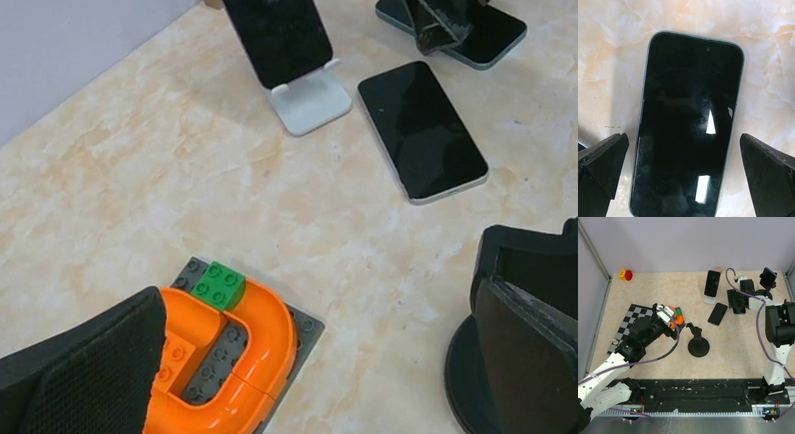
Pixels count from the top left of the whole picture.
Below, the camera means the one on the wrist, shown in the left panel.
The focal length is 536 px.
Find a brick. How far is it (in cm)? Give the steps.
Pixel: (224, 283)
Endpoints: (209, 305), (230, 269)
Apparent span = √((230 - 209)² + (305 - 269)²) = 42 px
Actual span ≈ 3.1 cm
Distance from the camera = focal length · actual span / apparent span = 536 · 3.1 / 42 = 39.6 cm
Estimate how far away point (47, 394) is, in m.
0.082
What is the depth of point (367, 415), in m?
0.358
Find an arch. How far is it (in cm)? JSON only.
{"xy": [267, 348], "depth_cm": 36.8}
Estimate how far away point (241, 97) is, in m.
0.540
